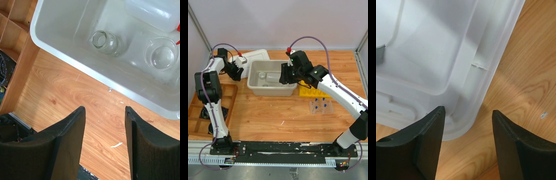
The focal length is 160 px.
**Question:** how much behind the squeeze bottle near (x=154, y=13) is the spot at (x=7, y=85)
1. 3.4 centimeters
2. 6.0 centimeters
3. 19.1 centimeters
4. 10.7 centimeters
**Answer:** 3

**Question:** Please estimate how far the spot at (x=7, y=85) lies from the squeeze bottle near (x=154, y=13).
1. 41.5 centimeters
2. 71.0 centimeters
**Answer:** 1

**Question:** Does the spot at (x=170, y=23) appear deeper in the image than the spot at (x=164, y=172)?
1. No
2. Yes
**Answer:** 2

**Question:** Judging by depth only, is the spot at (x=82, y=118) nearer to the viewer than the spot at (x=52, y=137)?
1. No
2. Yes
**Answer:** 1

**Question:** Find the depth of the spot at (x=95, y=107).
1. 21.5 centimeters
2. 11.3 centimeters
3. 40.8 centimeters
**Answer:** 3

